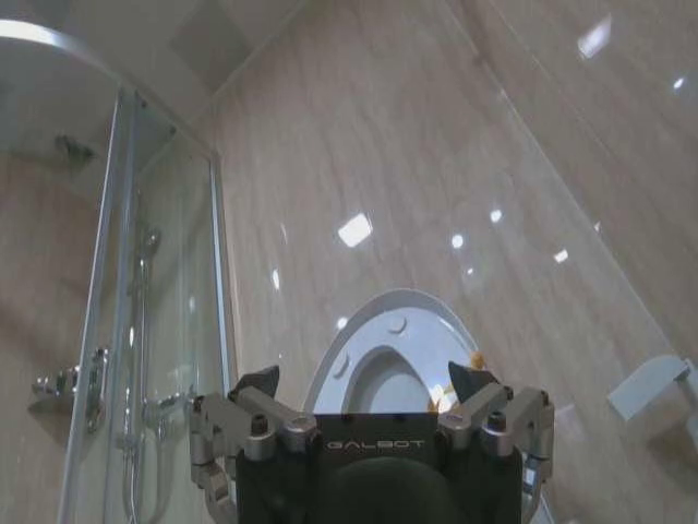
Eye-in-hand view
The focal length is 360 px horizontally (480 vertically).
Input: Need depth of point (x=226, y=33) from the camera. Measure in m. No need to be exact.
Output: 1.7
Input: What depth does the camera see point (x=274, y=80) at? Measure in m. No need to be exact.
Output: 1.7
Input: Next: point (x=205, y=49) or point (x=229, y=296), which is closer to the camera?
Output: point (x=229, y=296)
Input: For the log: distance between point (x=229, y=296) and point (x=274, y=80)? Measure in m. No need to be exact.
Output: 0.8
